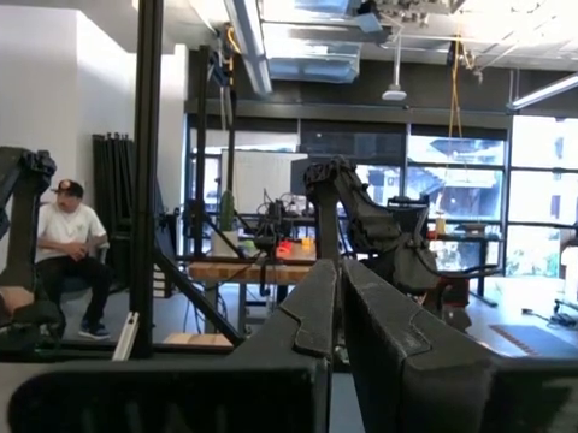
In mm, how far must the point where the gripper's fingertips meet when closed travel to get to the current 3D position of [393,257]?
426

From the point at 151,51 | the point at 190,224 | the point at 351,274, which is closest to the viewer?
the point at 351,274

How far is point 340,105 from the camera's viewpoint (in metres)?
5.077

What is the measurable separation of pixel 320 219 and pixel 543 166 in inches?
204.52

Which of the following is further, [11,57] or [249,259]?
[11,57]

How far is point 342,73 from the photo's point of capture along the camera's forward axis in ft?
15.367

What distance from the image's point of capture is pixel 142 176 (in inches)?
31.36

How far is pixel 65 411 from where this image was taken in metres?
0.036

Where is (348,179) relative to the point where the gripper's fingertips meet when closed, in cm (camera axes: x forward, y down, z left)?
(58.3, -8.3, -9.0)

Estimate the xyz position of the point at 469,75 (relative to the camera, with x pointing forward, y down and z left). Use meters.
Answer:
(4.922, -1.828, -2.326)

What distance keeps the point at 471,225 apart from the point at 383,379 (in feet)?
17.009

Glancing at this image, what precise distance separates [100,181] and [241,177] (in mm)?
1575

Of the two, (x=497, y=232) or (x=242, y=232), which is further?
(x=497, y=232)

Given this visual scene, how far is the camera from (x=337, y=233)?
770 mm

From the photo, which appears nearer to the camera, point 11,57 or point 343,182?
point 343,182

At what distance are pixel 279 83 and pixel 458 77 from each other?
7.572 ft

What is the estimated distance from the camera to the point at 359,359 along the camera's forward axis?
0.084m

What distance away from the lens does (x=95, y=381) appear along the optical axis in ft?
0.116

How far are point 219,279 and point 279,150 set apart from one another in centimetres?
340.8

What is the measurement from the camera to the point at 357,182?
2.244 feet

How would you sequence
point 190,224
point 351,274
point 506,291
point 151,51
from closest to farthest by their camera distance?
point 351,274 → point 151,51 → point 190,224 → point 506,291

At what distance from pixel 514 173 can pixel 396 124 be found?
1634 millimetres

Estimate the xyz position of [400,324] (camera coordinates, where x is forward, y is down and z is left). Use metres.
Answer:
(0.068, 0.019, -0.020)

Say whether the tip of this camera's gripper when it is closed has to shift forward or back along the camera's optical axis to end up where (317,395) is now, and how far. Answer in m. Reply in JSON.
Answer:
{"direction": "back", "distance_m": 0.069}

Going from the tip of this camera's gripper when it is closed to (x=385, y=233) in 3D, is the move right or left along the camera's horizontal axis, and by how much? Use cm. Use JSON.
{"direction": "right", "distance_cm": 12.7}

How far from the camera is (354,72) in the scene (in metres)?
4.650

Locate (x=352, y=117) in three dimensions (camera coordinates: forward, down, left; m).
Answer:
(5.074, -1.294, -0.828)
